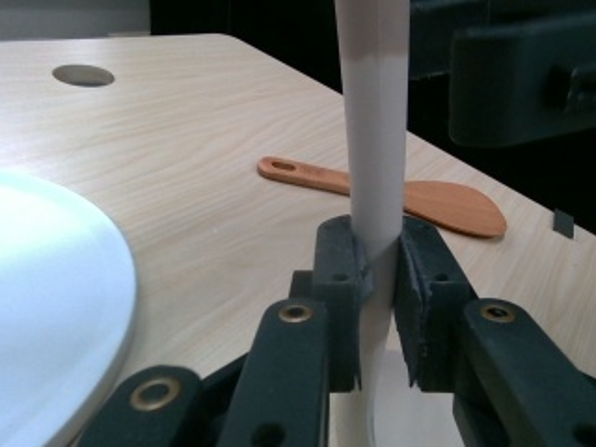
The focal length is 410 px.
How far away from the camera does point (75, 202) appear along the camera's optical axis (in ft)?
0.81

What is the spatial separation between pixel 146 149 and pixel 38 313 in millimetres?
167

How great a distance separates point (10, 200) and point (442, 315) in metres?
0.25

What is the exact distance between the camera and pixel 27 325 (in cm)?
18.6

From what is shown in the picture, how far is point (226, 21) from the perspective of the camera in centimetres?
134.2

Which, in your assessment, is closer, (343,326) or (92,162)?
(343,326)

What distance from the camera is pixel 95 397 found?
17.2cm

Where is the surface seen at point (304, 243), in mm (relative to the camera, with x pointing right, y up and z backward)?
(5, -13, -279)

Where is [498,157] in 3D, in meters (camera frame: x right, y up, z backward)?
(0.501, 0.166, -0.966)

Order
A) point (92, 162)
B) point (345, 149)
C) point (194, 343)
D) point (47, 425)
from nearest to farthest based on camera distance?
point (47, 425), point (194, 343), point (92, 162), point (345, 149)

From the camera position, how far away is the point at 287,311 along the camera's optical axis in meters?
0.07

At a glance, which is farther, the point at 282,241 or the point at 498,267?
the point at 498,267

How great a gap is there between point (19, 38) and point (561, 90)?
1643mm

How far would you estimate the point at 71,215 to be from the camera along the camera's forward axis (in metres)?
0.24

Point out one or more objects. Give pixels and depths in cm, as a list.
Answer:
- spatula (444,203): 34.7 cm

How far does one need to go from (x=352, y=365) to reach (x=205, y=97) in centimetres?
39.1

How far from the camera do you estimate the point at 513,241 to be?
33.9 cm

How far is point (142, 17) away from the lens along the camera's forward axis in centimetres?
158.6
